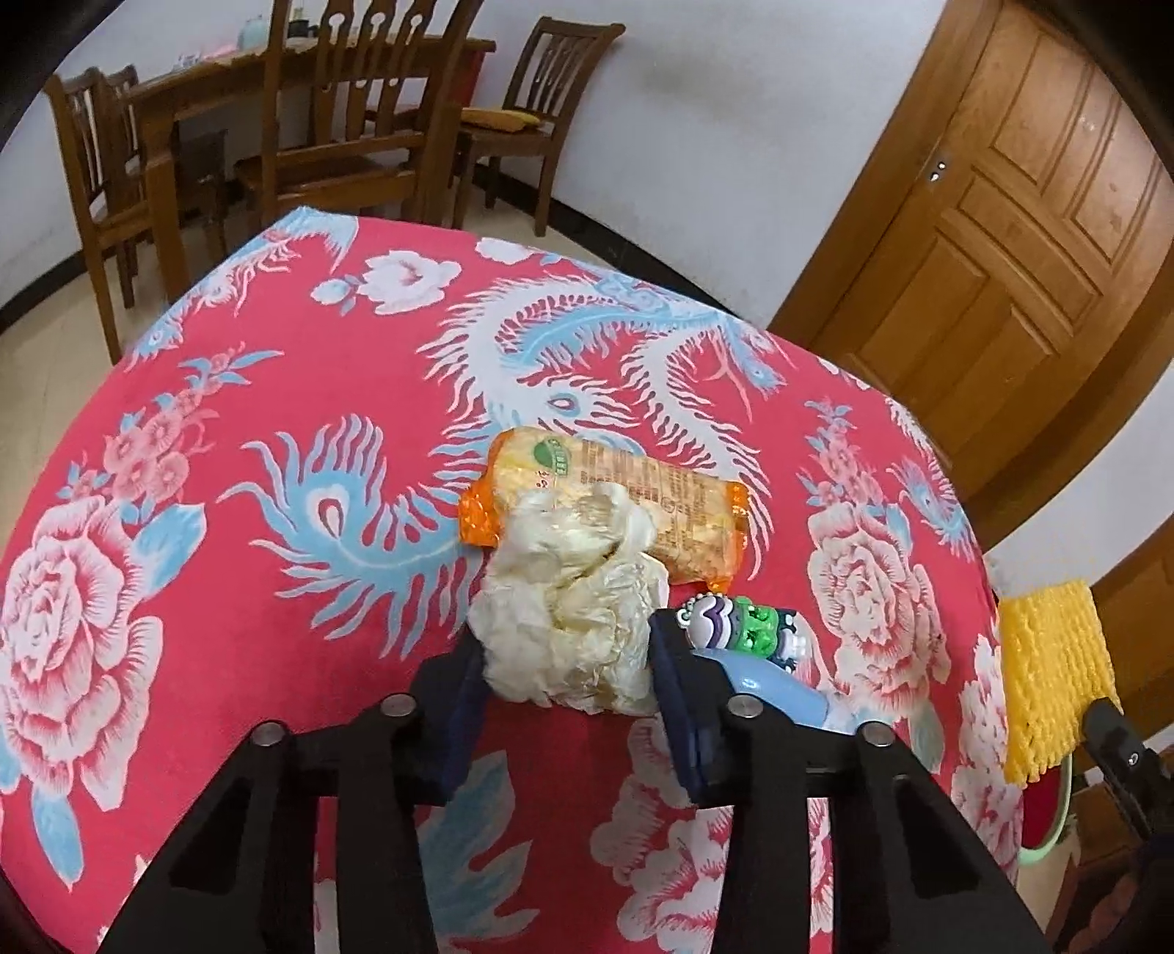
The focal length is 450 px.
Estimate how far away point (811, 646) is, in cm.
15.9
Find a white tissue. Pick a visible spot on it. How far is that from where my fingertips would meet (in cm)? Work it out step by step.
Where the fingertips would meet: at (576, 620), depth ≈ 13.1 cm
White tissue: at (572, 588), depth ≈ 10.2 cm
Forward = object depth - fingertip depth = 10.2 - 13.1 = -2.9 cm
Right of the fingertips ≈ -0.1 cm
Down from the fingertips ≈ -1.5 cm
Distance = √(forward² + right² + down²) = √((-2.9)² + (-0.1)² + (-1.5)²) = 3.3 cm
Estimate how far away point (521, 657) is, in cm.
9.6
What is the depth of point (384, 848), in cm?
4.4
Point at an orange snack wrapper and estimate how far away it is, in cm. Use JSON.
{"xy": [703, 514], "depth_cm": 15.8}
